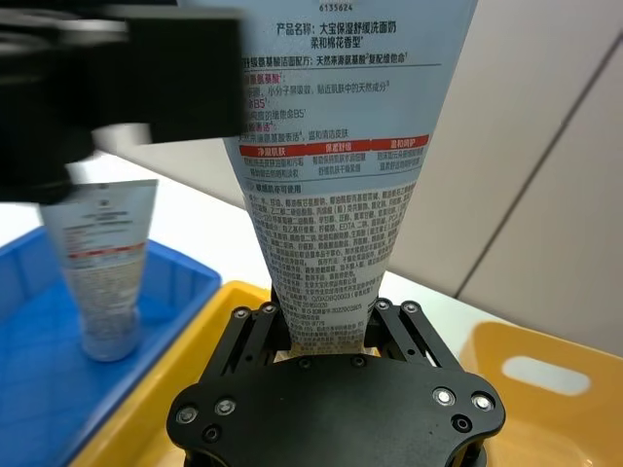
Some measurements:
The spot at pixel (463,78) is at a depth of 38.7 cm.
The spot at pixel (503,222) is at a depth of 44.1 cm.
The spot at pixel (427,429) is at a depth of 10.1 cm.
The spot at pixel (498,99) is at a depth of 38.3 cm.
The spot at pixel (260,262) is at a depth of 50.7 cm.
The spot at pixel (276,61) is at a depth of 8.3 cm.
